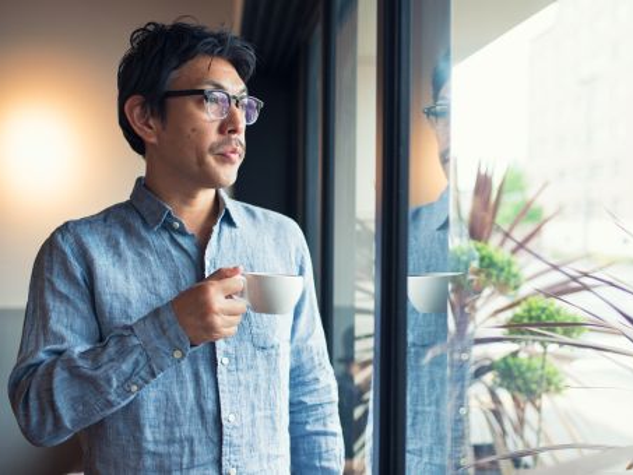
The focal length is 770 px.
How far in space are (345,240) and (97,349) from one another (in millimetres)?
1243

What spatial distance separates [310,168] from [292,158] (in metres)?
0.76

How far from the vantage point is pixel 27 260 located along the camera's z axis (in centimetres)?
420

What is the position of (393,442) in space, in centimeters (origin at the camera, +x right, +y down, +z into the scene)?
(13, 35, 130)

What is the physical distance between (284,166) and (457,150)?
306 centimetres

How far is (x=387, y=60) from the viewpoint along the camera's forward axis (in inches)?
51.2

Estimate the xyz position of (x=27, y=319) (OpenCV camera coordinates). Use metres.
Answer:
(-0.41, 0.11, 1.10)

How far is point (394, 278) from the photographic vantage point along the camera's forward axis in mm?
1276

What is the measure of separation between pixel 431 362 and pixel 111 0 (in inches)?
144

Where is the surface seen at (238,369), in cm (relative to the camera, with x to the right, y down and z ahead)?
(-11, 19, 111)

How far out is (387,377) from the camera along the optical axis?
1.31 m

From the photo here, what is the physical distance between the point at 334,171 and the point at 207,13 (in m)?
2.28

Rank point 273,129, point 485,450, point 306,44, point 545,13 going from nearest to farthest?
point 545,13, point 485,450, point 306,44, point 273,129

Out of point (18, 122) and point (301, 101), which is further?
point (18, 122)

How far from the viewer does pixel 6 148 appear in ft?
13.8

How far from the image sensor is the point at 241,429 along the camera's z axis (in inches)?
43.2

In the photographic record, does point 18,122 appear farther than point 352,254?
Yes

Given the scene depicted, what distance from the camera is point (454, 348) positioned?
1040 mm

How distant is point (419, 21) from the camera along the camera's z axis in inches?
46.8

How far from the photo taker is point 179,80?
1.17 metres

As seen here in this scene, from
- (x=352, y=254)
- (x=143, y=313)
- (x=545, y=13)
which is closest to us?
(x=545, y=13)

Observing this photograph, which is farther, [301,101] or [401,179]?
[301,101]

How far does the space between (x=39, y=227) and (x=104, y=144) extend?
0.56 meters
